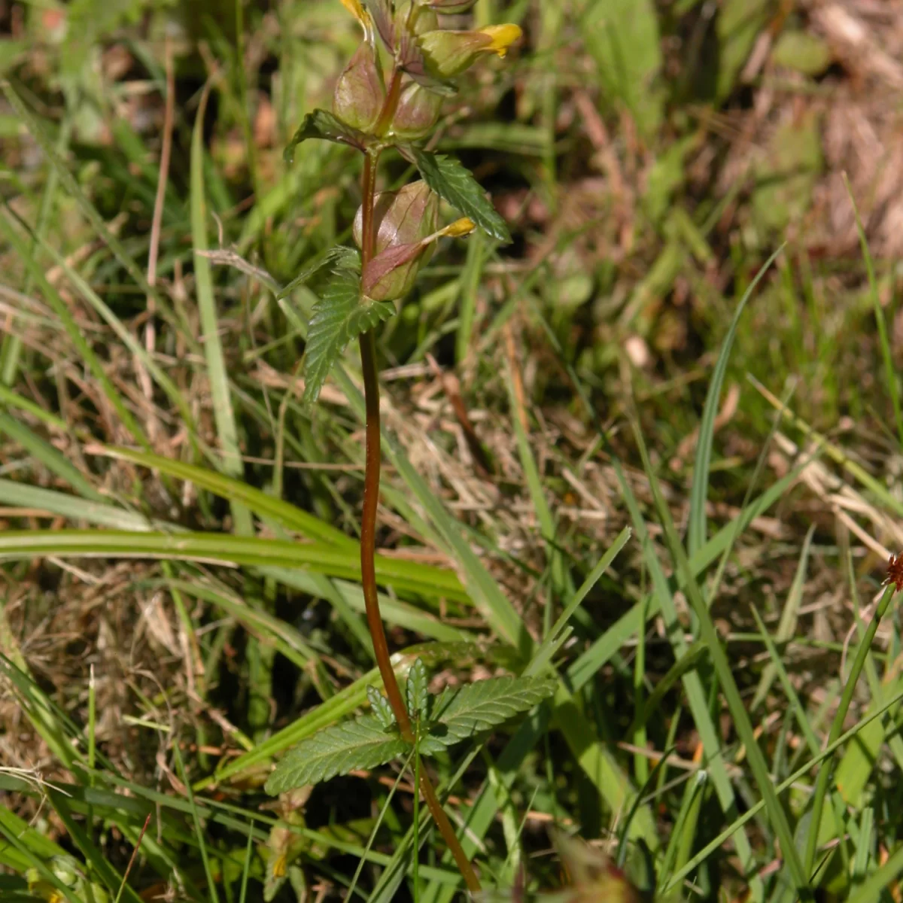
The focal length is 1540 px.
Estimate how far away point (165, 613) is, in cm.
29.8
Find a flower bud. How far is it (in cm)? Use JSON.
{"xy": [401, 230], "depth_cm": 21.2}
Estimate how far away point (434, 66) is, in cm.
20.4
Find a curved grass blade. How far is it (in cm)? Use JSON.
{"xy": [710, 424], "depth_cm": 27.8}
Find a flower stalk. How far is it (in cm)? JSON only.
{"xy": [371, 512], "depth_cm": 21.7}
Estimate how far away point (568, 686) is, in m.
0.27
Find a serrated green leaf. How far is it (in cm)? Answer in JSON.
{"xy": [337, 753], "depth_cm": 22.5}
